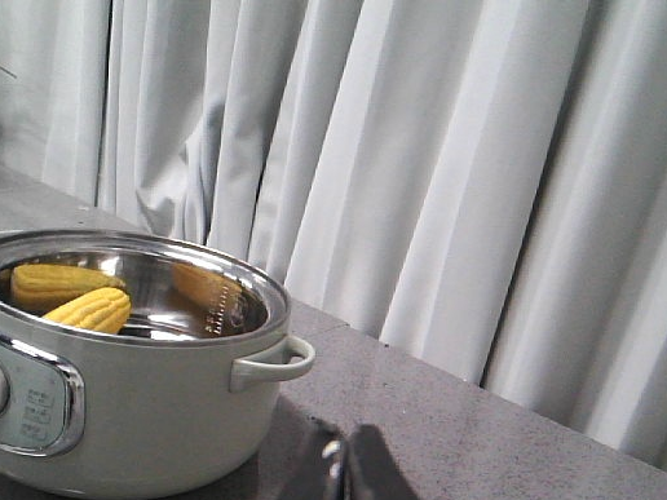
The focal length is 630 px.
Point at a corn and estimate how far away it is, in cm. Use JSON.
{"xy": [43, 287], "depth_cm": 53.7}
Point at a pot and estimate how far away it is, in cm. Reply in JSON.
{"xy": [150, 410], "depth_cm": 40.9}
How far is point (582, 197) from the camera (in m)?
0.700
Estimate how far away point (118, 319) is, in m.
0.539
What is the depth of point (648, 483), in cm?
66.1
